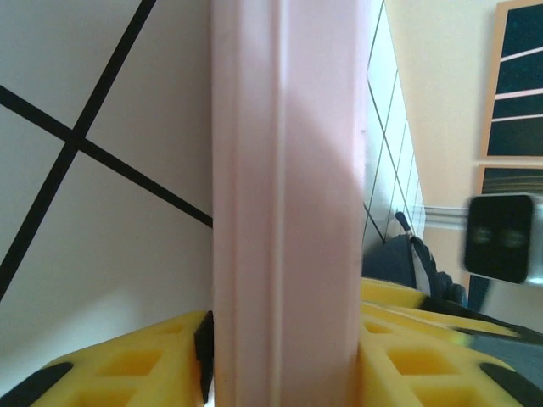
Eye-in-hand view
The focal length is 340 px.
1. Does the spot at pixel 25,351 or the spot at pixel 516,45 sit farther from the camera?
spot at pixel 516,45
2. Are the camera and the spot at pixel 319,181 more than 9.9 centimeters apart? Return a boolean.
false
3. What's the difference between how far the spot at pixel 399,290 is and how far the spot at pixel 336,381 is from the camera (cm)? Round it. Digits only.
10
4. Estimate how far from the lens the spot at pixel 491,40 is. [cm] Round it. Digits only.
39
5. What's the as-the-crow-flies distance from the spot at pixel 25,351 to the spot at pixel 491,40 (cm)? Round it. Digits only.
51
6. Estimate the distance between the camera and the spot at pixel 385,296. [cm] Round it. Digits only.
16
